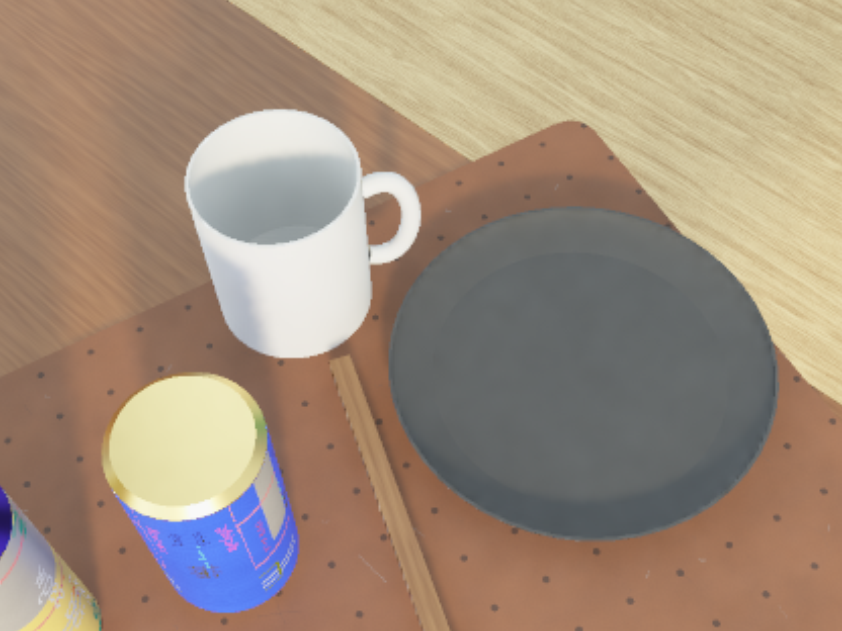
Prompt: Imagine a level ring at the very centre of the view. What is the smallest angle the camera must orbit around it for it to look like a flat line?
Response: 57 deg

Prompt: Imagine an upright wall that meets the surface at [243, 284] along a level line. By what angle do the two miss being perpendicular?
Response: 90 deg

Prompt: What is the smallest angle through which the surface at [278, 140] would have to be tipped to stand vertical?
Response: 0 deg

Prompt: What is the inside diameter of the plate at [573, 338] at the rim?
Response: 19.6 cm

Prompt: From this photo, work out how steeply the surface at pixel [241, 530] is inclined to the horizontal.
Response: 90 deg

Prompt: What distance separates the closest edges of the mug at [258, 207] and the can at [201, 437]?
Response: 7.9 cm

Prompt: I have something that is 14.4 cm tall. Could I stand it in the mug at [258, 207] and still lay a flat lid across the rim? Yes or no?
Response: No

